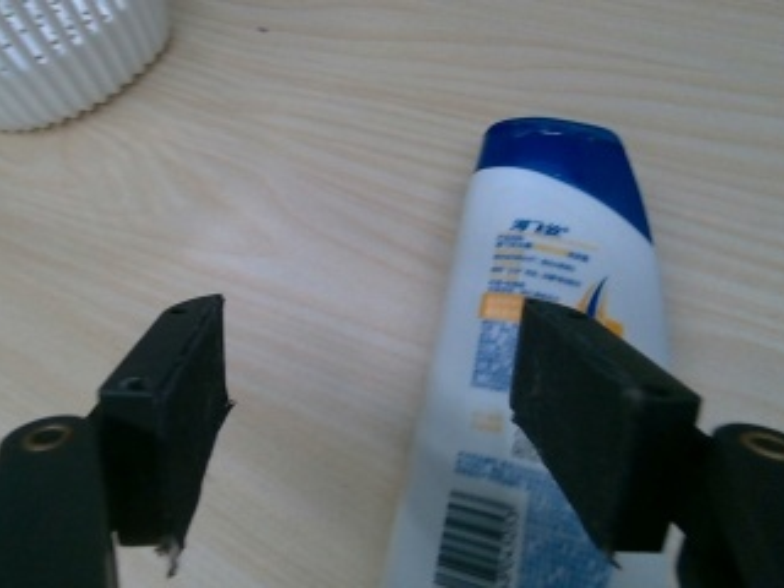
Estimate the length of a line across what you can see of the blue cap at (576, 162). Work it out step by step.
Real size ≈ 4.4 cm
Endpoints: (493, 128), (638, 188)
Size in the image = √((638 − 493)² + (188 − 128)²) = 157 px
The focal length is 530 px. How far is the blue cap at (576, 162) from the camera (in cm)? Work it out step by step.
Depth = focal length × real size ÷ size in the image = 530 × 4.4 ÷ 157 = 14.9 cm
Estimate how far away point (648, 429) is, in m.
0.07
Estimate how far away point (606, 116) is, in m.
0.20
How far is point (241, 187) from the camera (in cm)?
20.8
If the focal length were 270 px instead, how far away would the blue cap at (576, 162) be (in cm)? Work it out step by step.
Depth = focal length × real size ÷ size in the image = 270 × 4.4 ÷ 157 = 7.6 cm
